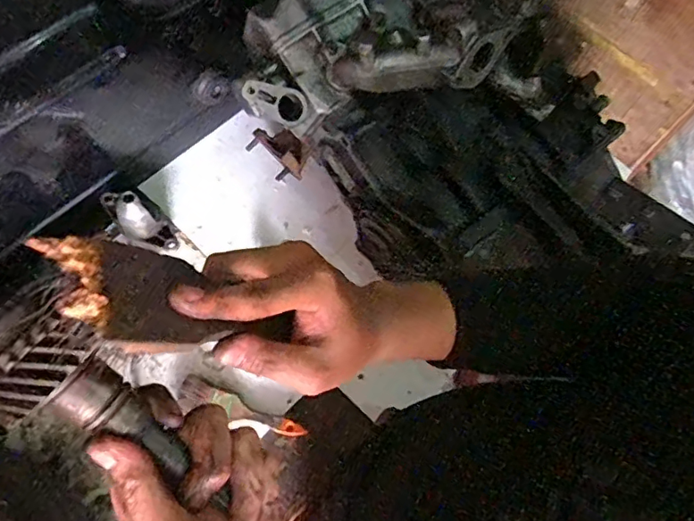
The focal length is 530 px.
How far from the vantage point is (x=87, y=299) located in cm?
20.0

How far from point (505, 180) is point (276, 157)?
1.242ft

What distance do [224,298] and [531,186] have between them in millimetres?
474

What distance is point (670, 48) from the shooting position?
0.72 m

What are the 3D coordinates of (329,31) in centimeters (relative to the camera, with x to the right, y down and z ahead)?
(-2.0, -26.4, 61.3)

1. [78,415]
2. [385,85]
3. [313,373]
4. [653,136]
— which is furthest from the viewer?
[653,136]

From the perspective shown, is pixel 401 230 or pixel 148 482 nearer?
pixel 148 482

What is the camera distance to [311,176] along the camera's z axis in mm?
863

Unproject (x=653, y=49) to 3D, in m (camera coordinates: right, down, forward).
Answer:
(0.431, -0.297, 0.739)

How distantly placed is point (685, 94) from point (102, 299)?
2.774 feet

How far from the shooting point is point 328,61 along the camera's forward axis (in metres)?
0.61

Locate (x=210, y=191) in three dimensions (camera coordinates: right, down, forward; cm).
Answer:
(-22.5, -11.4, 87.9)

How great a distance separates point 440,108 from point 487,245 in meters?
0.17

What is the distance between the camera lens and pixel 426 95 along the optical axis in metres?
0.60

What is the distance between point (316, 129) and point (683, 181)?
1.33m

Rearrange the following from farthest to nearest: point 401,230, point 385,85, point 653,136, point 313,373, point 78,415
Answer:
point 653,136 → point 401,230 → point 385,85 → point 313,373 → point 78,415

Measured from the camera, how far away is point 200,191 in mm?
883

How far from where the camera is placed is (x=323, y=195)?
2.862 ft

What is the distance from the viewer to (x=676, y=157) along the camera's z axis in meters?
1.51

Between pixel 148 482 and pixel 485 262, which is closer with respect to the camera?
pixel 148 482

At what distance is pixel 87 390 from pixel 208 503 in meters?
0.08

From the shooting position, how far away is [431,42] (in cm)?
56.1

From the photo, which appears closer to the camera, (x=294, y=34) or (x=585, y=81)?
(x=294, y=34)
